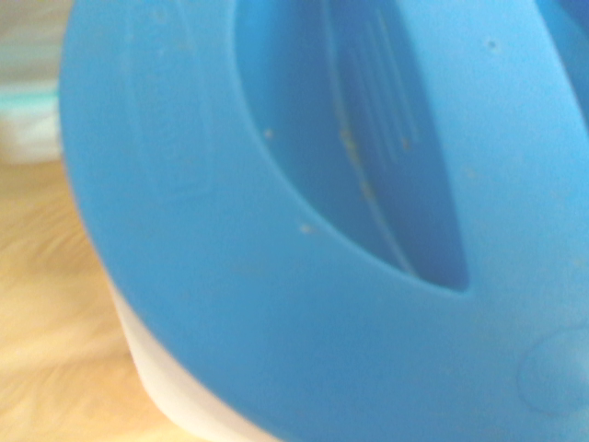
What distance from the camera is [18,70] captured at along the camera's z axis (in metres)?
0.37

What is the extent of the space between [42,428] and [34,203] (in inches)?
5.58

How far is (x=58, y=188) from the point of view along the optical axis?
0.38 m

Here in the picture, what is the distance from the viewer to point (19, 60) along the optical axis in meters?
0.38

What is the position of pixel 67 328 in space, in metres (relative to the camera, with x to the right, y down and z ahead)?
(-0.145, 0.072, 0.359)

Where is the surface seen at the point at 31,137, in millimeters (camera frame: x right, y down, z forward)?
(-156, -46, 332)

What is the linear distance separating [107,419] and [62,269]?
0.327ft

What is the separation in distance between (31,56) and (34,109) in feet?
0.24

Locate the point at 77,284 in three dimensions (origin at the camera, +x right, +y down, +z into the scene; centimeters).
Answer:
(-14.2, 4.4, 36.6)

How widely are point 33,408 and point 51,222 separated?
0.12 metres

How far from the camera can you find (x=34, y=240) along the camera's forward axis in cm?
36.7

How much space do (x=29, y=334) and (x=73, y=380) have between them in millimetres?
40

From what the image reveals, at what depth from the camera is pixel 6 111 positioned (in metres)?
0.32

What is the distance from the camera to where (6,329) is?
1.153ft

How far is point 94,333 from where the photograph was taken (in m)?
0.36

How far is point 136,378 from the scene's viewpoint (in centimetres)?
35.9

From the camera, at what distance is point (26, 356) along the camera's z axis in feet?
1.15
